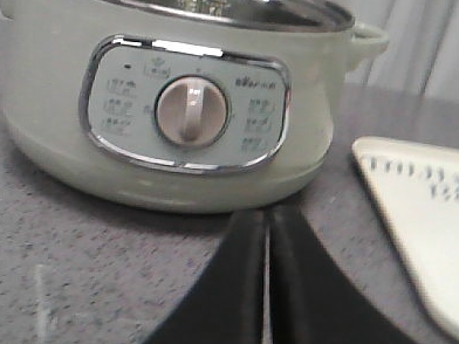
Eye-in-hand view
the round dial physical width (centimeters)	3.8
